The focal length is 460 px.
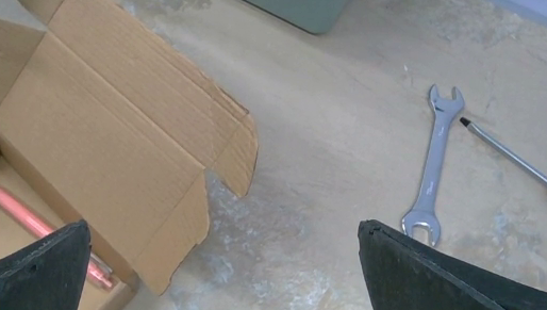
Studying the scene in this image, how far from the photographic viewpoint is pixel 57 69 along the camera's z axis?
33.5 cm

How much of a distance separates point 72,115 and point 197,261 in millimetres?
152

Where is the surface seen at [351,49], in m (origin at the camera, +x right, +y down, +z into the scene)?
(0.081, -0.111, 0.491)

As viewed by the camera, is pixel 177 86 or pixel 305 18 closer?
pixel 177 86

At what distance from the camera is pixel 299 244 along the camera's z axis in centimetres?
39.5

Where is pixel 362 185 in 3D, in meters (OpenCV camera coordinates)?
(0.078, 0.027, 0.425)

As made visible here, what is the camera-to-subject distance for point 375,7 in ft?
1.715

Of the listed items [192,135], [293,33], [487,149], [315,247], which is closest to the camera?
[192,135]

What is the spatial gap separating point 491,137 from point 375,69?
0.128 meters

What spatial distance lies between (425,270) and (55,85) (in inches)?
12.36

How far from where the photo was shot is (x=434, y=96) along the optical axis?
0.473 meters

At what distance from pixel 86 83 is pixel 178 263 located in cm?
15.1

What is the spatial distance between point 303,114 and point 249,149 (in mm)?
174

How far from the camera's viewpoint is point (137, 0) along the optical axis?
484mm

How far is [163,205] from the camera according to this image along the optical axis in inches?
12.25

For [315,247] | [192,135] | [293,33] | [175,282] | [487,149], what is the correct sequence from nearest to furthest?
[192,135], [175,282], [315,247], [487,149], [293,33]

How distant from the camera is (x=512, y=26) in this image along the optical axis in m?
0.535

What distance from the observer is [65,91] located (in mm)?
332

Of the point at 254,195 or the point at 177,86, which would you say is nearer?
the point at 177,86

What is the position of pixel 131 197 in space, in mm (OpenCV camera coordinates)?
(-100, 30, 317)

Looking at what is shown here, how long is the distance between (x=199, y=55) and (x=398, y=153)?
0.711 feet

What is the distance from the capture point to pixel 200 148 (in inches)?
12.03

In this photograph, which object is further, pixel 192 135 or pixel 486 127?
pixel 486 127
